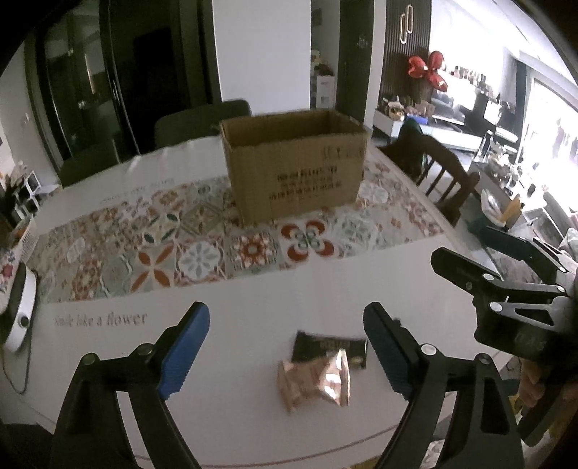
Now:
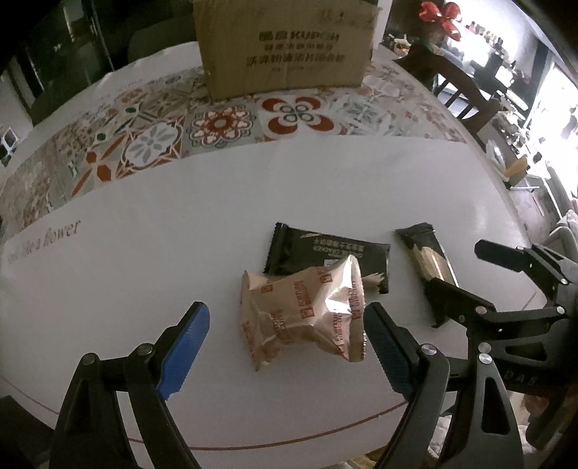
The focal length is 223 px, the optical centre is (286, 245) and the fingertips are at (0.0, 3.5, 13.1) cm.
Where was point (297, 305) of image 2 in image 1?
[311, 378]
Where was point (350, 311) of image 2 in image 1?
[340, 381]
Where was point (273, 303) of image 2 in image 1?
[298, 377]
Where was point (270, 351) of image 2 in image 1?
[296, 402]
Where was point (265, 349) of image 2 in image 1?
[294, 401]
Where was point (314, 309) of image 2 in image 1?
[320, 380]
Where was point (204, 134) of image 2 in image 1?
[241, 259]
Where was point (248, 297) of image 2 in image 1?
[283, 375]
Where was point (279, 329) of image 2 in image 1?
[302, 390]
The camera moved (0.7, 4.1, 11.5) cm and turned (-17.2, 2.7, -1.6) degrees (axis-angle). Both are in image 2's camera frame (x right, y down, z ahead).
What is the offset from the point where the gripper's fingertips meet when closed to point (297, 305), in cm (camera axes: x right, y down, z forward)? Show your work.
Match in image 1: (311, 378)
Lens distortion: too large to triangulate
Depth by eye ≈ 11.6 cm
Right of the camera = (x − centre x) × depth ÷ focal length = (297 − 286) × 11.6 ÷ 223 = 0.6 cm
Down from the camera = (y − centre y) × depth ÷ focal length = (305 − 245) × 11.6 ÷ 223 = 3.1 cm
From the fingertips = (right, down, depth) − fingertips = (0.6, 3.1, 11.6) − (0.0, 3.5, 13.1) = (0.6, -0.4, -1.5) cm
Between the fingers? yes
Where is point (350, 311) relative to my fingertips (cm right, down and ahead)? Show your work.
Match in image 1: (340, 381)
Lens distortion: too large to triangulate
Depth by eye ≈ 12.0 cm
Right of the camera ≈ 3.7 cm
Down from the camera ≈ 3.8 cm
From the fingertips = (right, down, depth) − fingertips = (3.7, 3.8, 12.0) − (0.0, 3.5, 13.1) = (3.7, 0.3, -1.1) cm
Between the fingers? maybe
